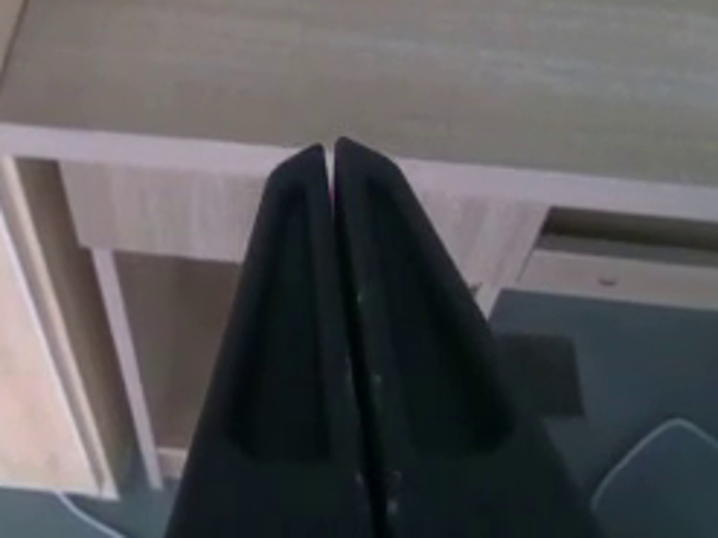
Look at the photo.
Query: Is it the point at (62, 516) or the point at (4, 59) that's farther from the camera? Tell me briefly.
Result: The point at (62, 516).
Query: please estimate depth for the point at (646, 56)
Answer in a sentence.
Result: I'd say 40.1 cm.
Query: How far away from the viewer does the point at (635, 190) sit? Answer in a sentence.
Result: It's about 37.1 cm away.
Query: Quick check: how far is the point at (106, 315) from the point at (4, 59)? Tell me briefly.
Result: Estimated: 19.4 cm.
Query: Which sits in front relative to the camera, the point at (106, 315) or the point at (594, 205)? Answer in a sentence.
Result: That would be the point at (594, 205).
